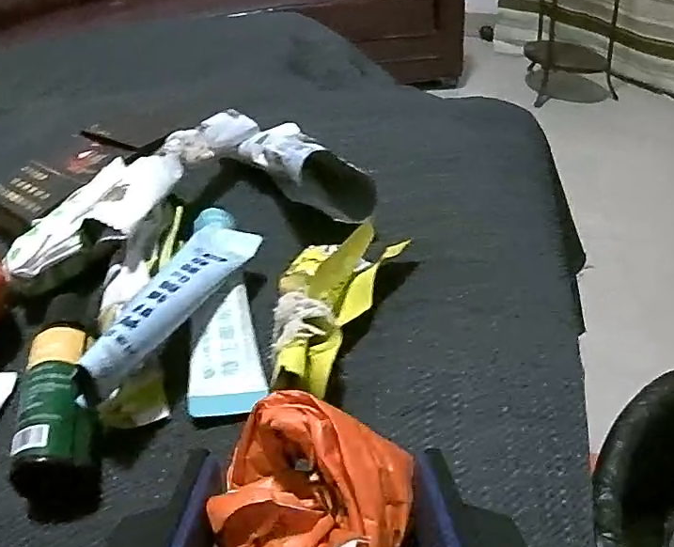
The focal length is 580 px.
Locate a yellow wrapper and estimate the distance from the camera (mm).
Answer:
(327, 307), 157 mm

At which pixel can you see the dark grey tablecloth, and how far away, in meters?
(460, 300), 0.185 meters

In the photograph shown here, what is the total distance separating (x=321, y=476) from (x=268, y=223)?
0.440ft

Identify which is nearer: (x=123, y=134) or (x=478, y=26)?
(x=123, y=134)

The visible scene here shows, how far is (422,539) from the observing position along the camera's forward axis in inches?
4.03

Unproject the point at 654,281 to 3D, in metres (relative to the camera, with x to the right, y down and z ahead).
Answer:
(0.636, 0.004, 1.041)

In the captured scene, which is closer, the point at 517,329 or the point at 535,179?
the point at 517,329

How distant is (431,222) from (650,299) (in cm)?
97.2

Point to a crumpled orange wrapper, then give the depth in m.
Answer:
[307,516], 0.101 m

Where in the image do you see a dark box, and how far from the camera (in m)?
[39, 185], 0.235 m

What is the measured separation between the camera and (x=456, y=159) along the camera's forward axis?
0.841ft

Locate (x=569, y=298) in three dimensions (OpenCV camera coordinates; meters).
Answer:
(0.079, 0.007, 0.186)

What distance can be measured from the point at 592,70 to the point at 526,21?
1.246ft

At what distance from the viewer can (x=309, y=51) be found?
0.47m

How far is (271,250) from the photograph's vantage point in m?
0.21

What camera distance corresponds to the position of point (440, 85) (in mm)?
1763

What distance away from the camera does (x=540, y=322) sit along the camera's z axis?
176 millimetres

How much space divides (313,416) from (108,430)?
7.2 cm

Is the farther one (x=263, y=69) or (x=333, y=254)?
(x=263, y=69)

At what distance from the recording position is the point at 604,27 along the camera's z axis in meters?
1.66

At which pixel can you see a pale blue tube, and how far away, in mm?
[178, 289], 161 mm

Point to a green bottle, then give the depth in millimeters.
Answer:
(55, 394), 136 millimeters

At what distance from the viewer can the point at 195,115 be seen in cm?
31.4
